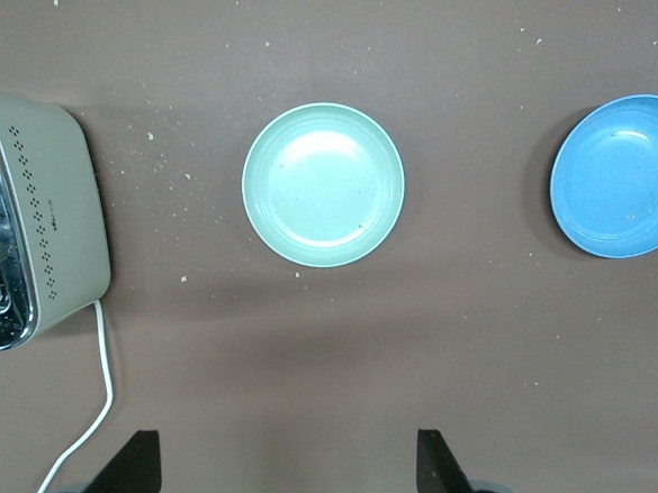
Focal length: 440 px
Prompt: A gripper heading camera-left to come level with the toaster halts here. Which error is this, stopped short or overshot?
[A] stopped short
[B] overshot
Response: A

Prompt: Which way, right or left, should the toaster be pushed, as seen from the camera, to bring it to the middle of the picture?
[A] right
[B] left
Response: A

